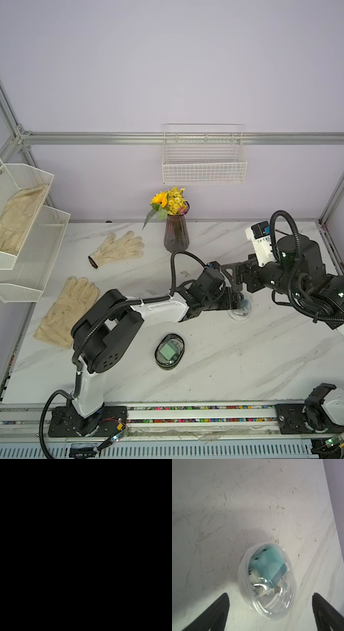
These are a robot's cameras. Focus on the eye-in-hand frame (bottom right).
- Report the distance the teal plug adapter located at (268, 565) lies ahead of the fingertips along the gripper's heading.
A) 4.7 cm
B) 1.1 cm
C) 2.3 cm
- A
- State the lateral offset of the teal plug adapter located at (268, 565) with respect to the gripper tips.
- 0.4 cm to the left.
